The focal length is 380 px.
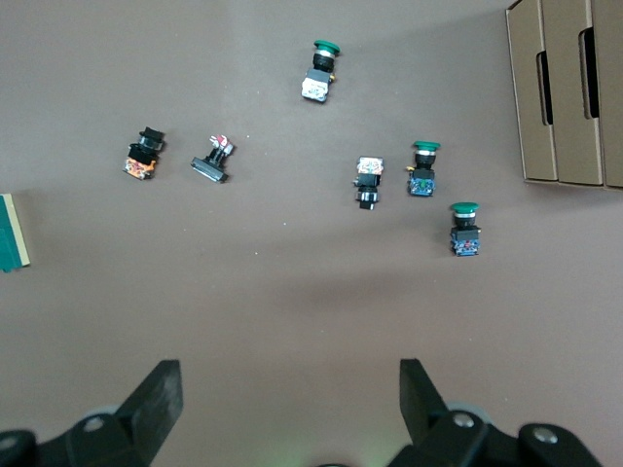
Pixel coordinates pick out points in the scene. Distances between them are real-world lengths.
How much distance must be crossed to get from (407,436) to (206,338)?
0.391 metres

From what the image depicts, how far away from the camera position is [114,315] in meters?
0.643

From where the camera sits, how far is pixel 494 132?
1.819ft

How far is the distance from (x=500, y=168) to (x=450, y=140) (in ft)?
0.290

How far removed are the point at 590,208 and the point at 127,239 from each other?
732mm

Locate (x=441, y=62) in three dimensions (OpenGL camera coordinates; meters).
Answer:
(0.184, 0.249, -0.540)

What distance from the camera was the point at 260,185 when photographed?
0.587 m

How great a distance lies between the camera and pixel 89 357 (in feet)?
2.171

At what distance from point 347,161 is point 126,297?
0.433m

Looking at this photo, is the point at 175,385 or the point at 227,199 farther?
the point at 227,199

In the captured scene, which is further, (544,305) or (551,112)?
(544,305)

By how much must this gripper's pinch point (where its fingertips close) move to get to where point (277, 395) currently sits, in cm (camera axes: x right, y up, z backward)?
(-5.3, -22.1, -49.3)

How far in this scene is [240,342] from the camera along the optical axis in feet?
2.102

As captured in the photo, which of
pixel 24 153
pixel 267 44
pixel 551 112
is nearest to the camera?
pixel 551 112

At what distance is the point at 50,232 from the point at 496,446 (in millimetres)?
715

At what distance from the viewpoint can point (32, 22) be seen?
55.7 centimetres

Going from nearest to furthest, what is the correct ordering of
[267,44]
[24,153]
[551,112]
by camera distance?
[551,112] → [267,44] → [24,153]

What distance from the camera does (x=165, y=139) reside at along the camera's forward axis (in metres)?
0.580

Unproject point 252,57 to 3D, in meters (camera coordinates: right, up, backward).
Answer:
(-0.090, 0.261, -0.551)

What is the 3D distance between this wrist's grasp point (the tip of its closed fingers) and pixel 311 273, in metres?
0.447

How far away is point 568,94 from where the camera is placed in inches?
16.83

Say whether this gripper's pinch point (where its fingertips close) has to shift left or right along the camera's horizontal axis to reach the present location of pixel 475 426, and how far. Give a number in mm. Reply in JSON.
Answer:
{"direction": "right", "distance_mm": 55}

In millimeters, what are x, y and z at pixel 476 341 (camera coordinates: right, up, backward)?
(268, -175, -618)

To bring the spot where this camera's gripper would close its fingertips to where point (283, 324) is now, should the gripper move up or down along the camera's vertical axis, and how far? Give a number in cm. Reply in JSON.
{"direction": "down", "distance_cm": 9.0}

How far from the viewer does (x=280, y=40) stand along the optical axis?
54.5 cm

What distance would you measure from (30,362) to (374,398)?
2.019ft
